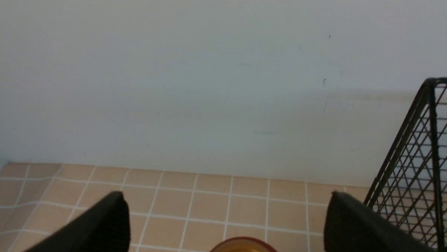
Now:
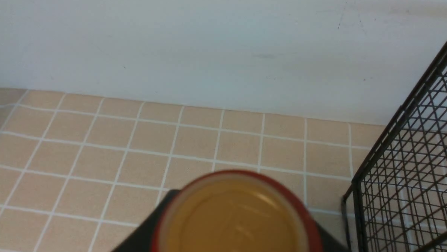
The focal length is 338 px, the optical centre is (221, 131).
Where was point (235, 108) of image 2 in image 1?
[243, 175]
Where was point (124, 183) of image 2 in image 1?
[147, 245]
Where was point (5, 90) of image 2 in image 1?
[44, 164]
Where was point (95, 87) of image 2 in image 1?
[122, 160]
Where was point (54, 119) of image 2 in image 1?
[87, 189]
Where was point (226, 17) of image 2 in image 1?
[233, 104]
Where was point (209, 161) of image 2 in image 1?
[222, 224]
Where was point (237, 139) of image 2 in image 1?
[246, 203]
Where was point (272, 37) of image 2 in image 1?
[271, 117]
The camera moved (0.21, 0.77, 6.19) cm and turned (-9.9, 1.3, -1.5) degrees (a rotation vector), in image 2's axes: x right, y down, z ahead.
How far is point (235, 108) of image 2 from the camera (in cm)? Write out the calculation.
Match in image 1: (243, 175)
Lens distortion: small
Without the rotation = (243, 175) rotated by (9.9, -1.3, 1.5) degrees = (235, 117)
Shift in y = 117 − 108 = 9 px, too small to triangulate
Depth ≈ 40.5 cm
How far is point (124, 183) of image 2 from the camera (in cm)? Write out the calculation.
Match in image 1: (147, 245)
Lens distortion: small
Without the rotation = (147, 245) rotated by (9.9, -1.3, 1.5) degrees = (140, 181)
Shift in x = 140 − 124 = 16 px
Pixels from centre = 140 − 221 = -81 px
Depth = (focal length × move right − pixels from centre × move ahead) / shift = (338 × 0.21 − (-81) × 6.19) / 16 = (70.98 − (-501.39)) / 16 = 572.37 / 16 = 35.8 cm
